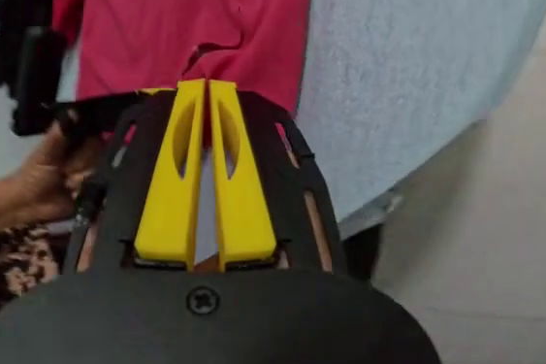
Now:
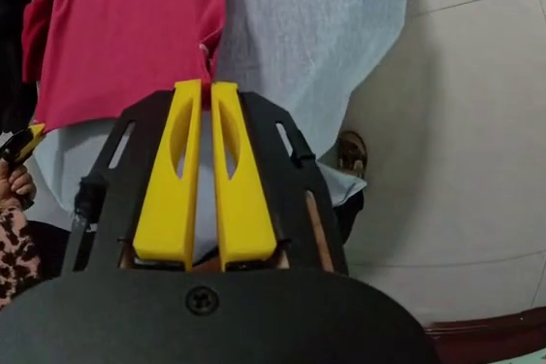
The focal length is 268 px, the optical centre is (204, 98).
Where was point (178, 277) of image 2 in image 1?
on the gripper
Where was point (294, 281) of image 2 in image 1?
on the gripper
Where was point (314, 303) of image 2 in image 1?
on the gripper
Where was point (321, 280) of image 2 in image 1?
on the gripper
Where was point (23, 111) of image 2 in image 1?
[46, 78]
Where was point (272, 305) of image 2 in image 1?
on the gripper
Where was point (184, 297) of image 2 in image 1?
on the gripper
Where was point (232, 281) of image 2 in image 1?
on the gripper
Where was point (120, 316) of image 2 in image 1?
on the gripper
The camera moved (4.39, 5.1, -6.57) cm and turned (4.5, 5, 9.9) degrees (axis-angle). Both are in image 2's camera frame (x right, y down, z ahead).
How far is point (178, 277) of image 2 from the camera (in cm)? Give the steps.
In image 1: it moves with the camera, so can't triangulate
Depth ≈ 4.9 cm
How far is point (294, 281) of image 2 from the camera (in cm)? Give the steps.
In image 1: it moves with the camera, so can't triangulate
Depth ≈ 4.7 cm
